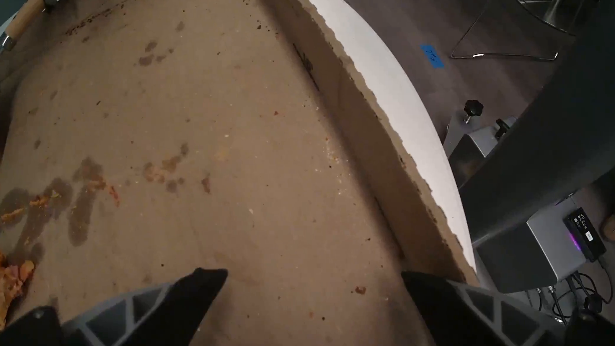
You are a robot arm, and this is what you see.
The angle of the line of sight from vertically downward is 27 deg.
